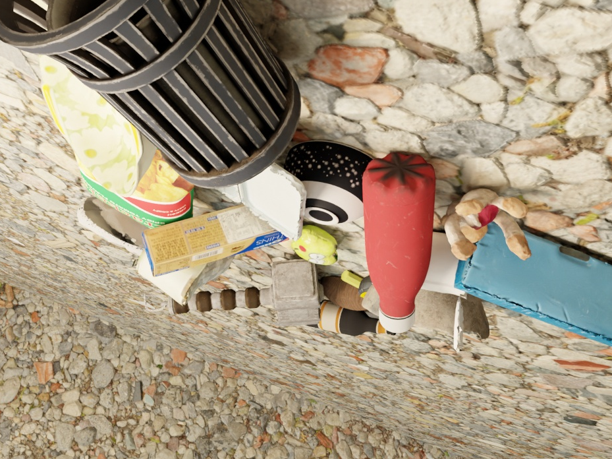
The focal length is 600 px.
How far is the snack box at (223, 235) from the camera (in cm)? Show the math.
Opposite edges: (151, 271), (284, 235)
Physical span parallel to the image plane: about 19.0 cm
Span in the image = sqrt((284 - 151)^2 + (271 - 235)^2) = 138 px
Depth = focal length * physical span / span in the image = 600 * 19.0 / 138 = 82.6 cm
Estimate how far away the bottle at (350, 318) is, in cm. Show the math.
Opposite edges: (319, 312), (395, 334)
Physical span parallel to the image plane: about 16.0 cm
Span in the image = sqrt((395 - 319)^2 + (334 - 312)^2) = 79 px
Depth = focal length * physical span / span in the image = 600 * 16.0 / 79 = 121.5 cm
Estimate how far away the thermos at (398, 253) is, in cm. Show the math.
Opposite edges: (398, 151), (398, 333)
Physical span parallel to the image plane: about 20.8 cm
Span in the image = 333 - 151 = 182 px
Depth = focal length * physical span / span in the image = 600 * 20.8 / 182 = 68.6 cm
